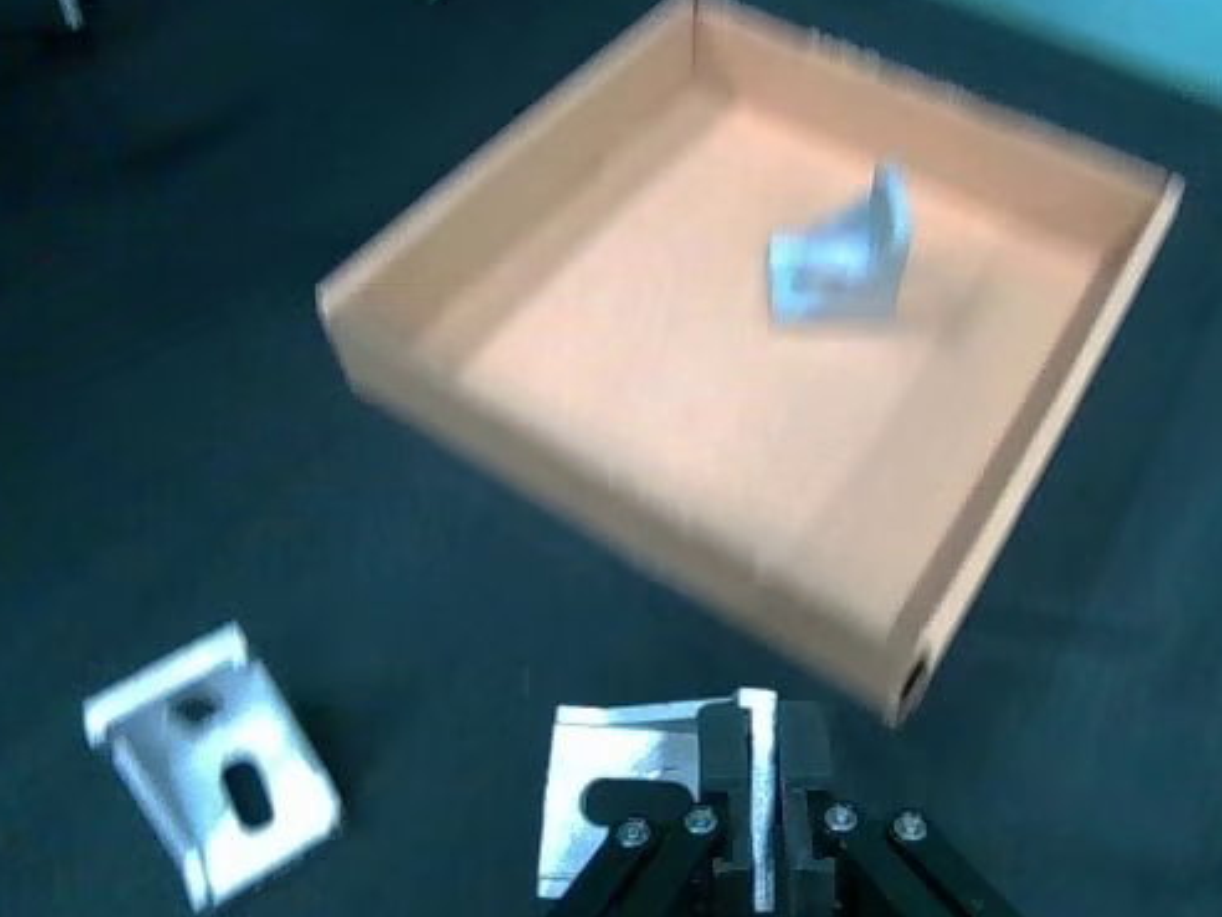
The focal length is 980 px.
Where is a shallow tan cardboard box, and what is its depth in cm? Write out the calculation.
Location: (557, 314)
Edges: (488, 145), (1046, 456)
Apparent size = sqrt((1046 - 488)**2 + (456 - 145)**2) = 639 px
True size ~ 20.4 cm
Distance = focal length * true size / apparent size = 980 * 20.4 / 639 = 31.3 cm
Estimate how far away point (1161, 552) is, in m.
0.293
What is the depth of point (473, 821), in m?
0.240
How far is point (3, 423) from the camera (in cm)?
30.4
